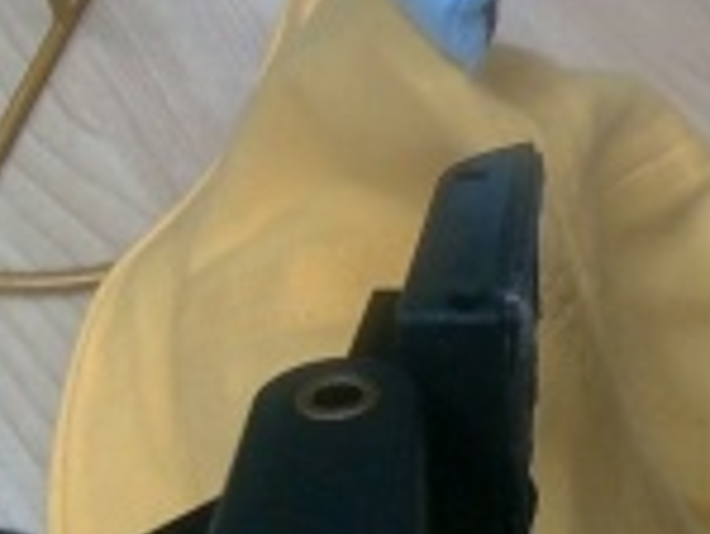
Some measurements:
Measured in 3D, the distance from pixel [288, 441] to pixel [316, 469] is 0.4cm.
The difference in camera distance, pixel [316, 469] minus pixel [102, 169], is -21.9cm.
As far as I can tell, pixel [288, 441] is 6.9cm from the camera.
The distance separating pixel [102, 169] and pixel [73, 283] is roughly 3.3cm.
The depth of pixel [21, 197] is 28.2cm.
